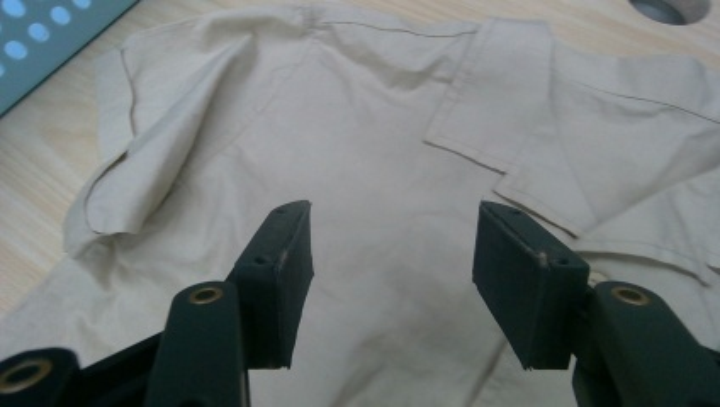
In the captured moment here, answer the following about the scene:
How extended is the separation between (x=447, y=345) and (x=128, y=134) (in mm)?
193

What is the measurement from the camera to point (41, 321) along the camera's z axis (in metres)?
0.160

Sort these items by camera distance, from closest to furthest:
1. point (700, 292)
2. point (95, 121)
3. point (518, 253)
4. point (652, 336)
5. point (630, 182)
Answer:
point (652, 336)
point (518, 253)
point (700, 292)
point (630, 182)
point (95, 121)

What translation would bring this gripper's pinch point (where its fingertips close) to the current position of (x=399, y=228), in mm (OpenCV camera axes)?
(10, 5, 61)

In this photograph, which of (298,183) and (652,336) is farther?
(298,183)

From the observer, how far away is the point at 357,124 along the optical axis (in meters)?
0.197

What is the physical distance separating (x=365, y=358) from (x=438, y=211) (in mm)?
74

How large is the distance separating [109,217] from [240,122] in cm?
7.8

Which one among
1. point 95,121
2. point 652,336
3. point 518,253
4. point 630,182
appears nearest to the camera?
point 652,336

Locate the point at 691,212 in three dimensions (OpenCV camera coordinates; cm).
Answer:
(15.7, 0.4, 17.3)

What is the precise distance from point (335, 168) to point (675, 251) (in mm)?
150

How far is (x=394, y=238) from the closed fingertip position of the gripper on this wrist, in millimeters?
61

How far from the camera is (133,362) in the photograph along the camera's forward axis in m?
0.062

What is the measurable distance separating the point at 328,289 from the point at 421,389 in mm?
55

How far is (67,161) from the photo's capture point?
19.2cm

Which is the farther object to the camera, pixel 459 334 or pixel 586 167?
pixel 586 167

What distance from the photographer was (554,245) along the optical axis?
7.7cm

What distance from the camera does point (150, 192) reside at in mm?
180

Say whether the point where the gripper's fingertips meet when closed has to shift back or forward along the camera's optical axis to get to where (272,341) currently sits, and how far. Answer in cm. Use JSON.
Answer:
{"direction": "back", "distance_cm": 4.1}

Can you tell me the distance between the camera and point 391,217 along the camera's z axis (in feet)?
0.576

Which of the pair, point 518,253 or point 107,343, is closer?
point 518,253

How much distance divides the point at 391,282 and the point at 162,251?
107 millimetres

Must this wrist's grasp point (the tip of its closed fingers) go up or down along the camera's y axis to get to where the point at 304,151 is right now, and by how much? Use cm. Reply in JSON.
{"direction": "up", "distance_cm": 3.3}

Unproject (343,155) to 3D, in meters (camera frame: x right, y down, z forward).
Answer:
(-0.008, -0.025, 0.190)

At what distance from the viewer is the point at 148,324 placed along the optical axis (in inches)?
6.25

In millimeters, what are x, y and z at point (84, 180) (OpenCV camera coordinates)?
(-141, -12, 188)

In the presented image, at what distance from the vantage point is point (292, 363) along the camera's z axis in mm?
151
